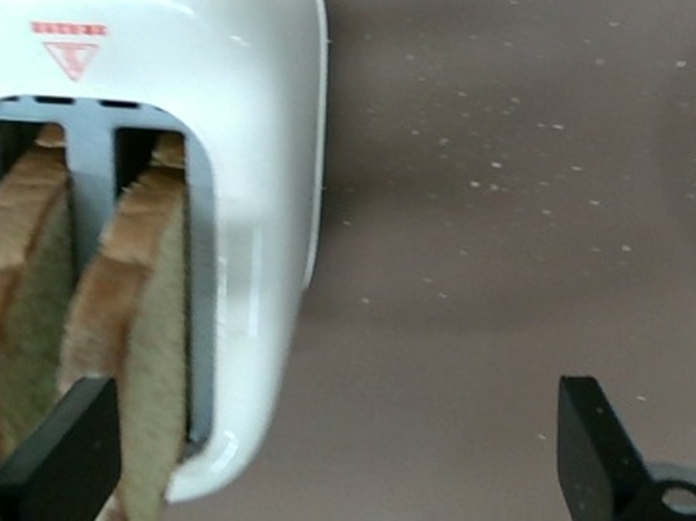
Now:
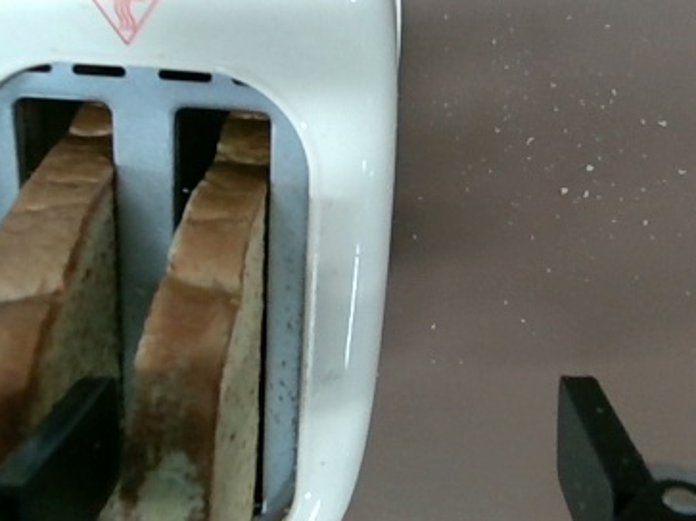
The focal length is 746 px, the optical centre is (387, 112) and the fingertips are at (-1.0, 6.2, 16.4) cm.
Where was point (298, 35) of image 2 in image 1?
[202, 75]
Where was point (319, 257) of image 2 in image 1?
[225, 241]
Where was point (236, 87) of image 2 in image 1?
[158, 112]
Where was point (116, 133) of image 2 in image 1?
[68, 146]
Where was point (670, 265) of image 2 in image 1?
[569, 249]
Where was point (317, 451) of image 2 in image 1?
[231, 390]
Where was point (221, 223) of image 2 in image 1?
[143, 215]
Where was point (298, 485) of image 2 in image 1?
[215, 417]
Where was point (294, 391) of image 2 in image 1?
[210, 343]
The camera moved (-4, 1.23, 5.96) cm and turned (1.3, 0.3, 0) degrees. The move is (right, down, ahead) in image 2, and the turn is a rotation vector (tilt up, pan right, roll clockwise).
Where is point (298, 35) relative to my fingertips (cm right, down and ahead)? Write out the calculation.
Match in image 1: (202, 75)
Lens distortion: small
Corrected for the turn = (202, 75) rotated by (-1.3, -0.3, 0) degrees = (198, 92)
Shift in x = 198 - 298 = -100 px
Pixels from centre = 198 - 387 = -189 px
Depth = (focal length · move right - pixels from centre · move ahead) / shift = (746 · (-4) - (-189) · 5.96) / (-100) = (-2984 - (-1126.44)) / (-100) = -1857.56 / (-100) = 18.6 cm
Right of the camera = (x - centre x) · depth / focal length = (298 - 387) · 18.6 / 746 = -2.2 cm
Down from the camera = (y - centre y) · depth / focal length = (35 - 112) · 18.6 / 746 = -1.9 cm
From the fingertips = (right, down, depth) - fingertips = (-2.2, -1.9, 18.6) - (-1.0, 6.2, 16.4) = (-1.2, -8.1, 2.2) cm
Would closing now pinch that exact spot? no
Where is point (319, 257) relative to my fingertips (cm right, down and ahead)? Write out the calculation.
Match in image 1: (225, 241)
Lens distortion: small
Corrected for the turn = (225, 241) rotated by (-1.3, -0.3, 0) degrees = (220, 259)
Shift in x = 220 - 319 = -99 px
Pixels from centre = 220 - 387 = -167 px
Depth = (focal length · move right - pixels from centre · move ahead) / shift = (746 · (-4) - (-167) · 5.96) / (-99) = (-2984 - (-995.32)) / (-99) = -1988.68 / (-99) = 20.1 cm
Right of the camera = (x - centre x) · depth / focal length = (319 - 387) · 20.1 / 746 = -1.8 cm
Down from the camera = (y - centre y) · depth / focal length = (257 - 112) · 20.1 / 746 = 3.9 cm
From the fingertips = (right, down, depth) - fingertips = (-1.8, 3.9, 20.1) - (-1.0, 6.2, 16.4) = (-0.8, -2.3, 3.7) cm
Would closing now pinch that exact spot? no
